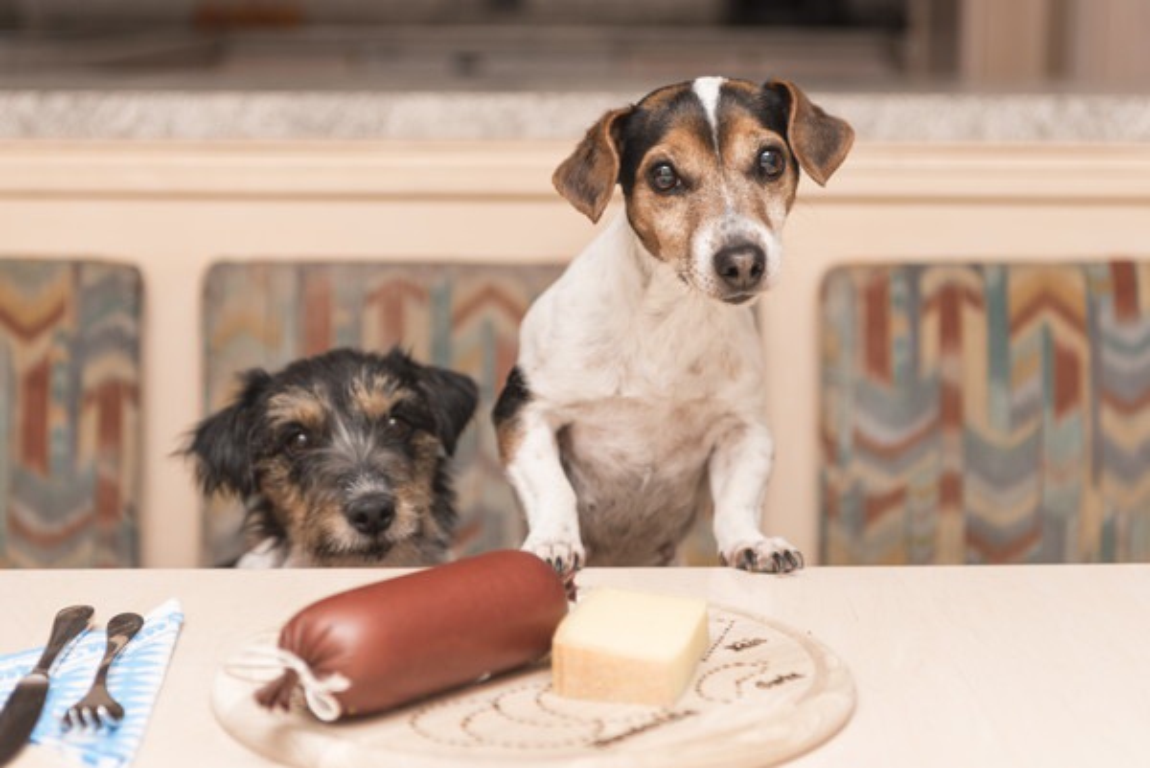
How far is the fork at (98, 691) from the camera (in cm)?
86.7
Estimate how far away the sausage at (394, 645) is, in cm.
83.2
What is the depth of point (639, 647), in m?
0.858
